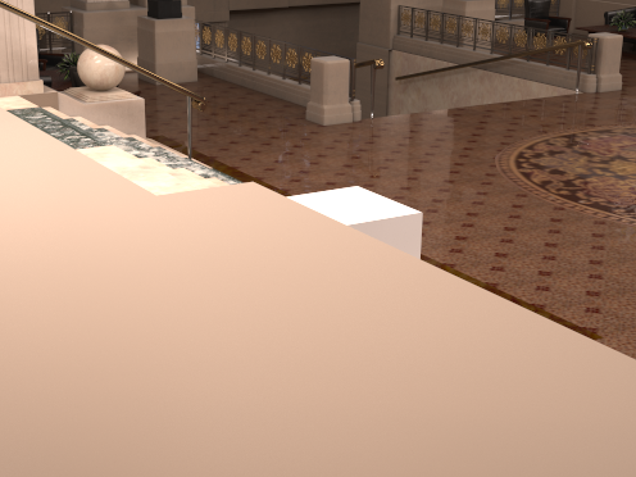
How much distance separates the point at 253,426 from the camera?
4531 mm

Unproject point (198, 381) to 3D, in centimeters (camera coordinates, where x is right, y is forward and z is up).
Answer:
(-53, 492, -63)

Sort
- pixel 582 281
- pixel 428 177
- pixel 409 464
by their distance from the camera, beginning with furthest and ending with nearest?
pixel 428 177
pixel 582 281
pixel 409 464

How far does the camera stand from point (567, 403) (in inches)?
189

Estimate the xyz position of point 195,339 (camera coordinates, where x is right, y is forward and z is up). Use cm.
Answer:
(-59, 538, -48)

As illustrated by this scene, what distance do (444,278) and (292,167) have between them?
21.1ft

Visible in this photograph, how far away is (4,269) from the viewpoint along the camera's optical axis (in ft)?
20.6

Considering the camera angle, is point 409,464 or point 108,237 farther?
point 108,237

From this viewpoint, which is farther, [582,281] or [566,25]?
[566,25]

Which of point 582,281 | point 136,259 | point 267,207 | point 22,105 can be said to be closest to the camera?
point 136,259

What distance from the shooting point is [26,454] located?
4266 mm

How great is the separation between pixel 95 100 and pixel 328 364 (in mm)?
7278

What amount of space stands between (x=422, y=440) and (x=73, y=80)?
33.2ft

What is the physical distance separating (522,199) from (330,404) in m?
7.07

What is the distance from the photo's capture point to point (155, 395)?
4.78 meters

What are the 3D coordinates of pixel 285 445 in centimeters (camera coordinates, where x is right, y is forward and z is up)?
(-13, 438, -81)

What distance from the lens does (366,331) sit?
551 centimetres

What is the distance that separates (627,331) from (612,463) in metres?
4.00

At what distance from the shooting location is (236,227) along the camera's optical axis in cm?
711

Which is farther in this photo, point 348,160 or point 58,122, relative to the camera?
point 348,160

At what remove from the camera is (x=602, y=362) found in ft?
17.1

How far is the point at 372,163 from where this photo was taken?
1276 cm

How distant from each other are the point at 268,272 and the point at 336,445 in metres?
2.04
